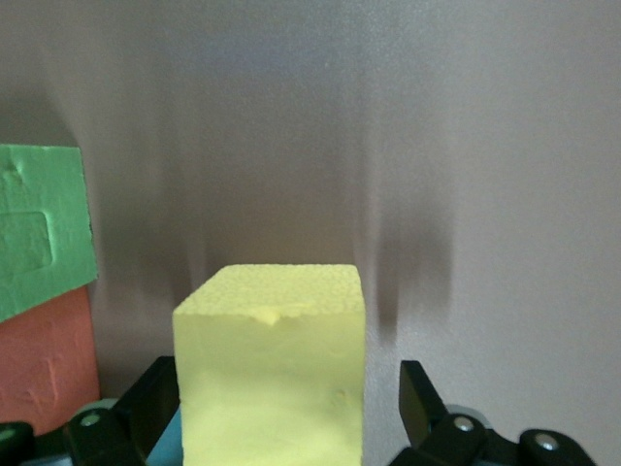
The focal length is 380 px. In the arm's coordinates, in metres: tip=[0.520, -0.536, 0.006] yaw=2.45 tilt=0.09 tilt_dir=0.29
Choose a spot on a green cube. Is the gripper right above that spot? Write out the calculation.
Green cube: pixel (39, 228)
Spot straight below the gripper: (293, 364)
Error right in the picture ≈ -0.094 m
Error up in the picture ≈ 0.070 m
Picture right, in the arm's axes = (cos(yaw), sin(yaw)) = (cos(2.45), sin(2.45)) = (-0.770, 0.638)
Picture up, in the arm's axes = (-sin(yaw), cos(yaw)) = (-0.638, -0.770)
Move = error right * picture right + error up * picture up = -0.094 * (-0.770, 0.638) + 0.070 * (-0.638, -0.770) = (0.028, -0.114) m
New position = tip + move = (0.520, -0.536) + (0.028, -0.114) = (0.548, -0.650) m
Distance to move = sqrt(0.028^2 + (-0.114)^2) = 0.117 m
Lined up (within 0.02 m)? 0.117 >= 0.02, so no
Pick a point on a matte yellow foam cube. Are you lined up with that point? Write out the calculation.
Matte yellow foam cube: pixel (273, 373)
Spot straight below the gripper: (293, 364)
Error right in the picture ≈ 0.002 m
Error up in the picture ≈ 0.033 m (as if seen from straight overhead; perspective puts the point's pixel below the landing spot)
Picture right, in the arm's axes = (cos(yaw), sin(yaw)) = (cos(2.45), sin(2.45)) = (-0.770, 0.638)
Picture up, in the arm's axes = (-sin(yaw), cos(yaw)) = (-0.638, -0.770)
Move = error right * picture right + error up * picture up = 0.002 * (-0.770, 0.638) + 0.033 * (-0.638, -0.770) = (-0.023, -0.024) m
New position = tip + move = (0.520, -0.536) + (-0.023, -0.024) = (0.497, -0.560) m
Distance to move = sqrt((-0.023)^2 + (-0.024)^2) = 0.033 m
Lined up (within 0.02 m)? 0.033 >= 0.02, so no
